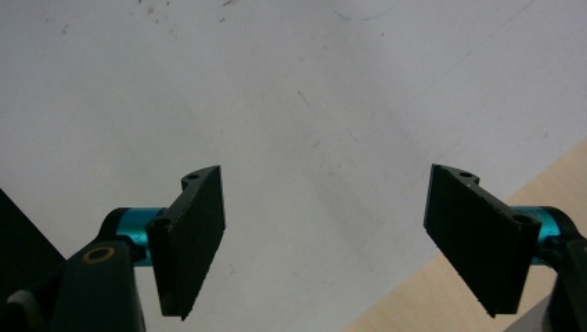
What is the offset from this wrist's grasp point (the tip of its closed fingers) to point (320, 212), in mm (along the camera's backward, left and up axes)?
(-141, -14, -33)

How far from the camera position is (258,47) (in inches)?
9.56

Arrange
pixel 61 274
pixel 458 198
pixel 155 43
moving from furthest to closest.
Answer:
1. pixel 155 43
2. pixel 458 198
3. pixel 61 274

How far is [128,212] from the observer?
0.085 metres

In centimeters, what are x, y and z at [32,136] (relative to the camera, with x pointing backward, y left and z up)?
(-23.9, 20.9, 2.4)

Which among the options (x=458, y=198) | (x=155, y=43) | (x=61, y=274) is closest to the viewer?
(x=61, y=274)

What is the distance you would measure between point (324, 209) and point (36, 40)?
26.5cm

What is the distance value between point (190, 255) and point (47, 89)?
24.3 cm

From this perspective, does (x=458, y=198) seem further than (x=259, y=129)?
No

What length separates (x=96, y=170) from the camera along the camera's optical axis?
0.798 feet

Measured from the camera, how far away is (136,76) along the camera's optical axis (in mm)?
240

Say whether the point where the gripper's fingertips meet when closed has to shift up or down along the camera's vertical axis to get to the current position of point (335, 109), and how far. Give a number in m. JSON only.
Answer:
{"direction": "up", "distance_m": 0.053}

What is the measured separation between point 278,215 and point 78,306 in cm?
20.1

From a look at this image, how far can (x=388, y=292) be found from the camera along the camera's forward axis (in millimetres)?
260

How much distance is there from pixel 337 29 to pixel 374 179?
0.127m

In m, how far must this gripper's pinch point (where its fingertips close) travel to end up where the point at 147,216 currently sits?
0.058

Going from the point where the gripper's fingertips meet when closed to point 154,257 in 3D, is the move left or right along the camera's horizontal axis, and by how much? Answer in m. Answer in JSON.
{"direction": "left", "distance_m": 0.043}

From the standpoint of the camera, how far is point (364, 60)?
24.7 cm

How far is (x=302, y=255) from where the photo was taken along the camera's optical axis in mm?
255

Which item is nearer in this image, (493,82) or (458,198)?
(458,198)

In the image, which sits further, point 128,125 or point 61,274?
point 128,125

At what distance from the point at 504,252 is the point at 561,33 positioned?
28.5 cm

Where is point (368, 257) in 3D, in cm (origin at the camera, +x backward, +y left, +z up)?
(-25.8, -6.5, -7.9)

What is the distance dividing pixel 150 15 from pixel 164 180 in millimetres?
132

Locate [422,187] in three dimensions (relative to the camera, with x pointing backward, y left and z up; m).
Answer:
(-0.256, -0.111, -0.019)

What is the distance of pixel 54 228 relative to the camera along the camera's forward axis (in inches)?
9.62

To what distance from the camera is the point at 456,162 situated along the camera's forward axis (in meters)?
0.256
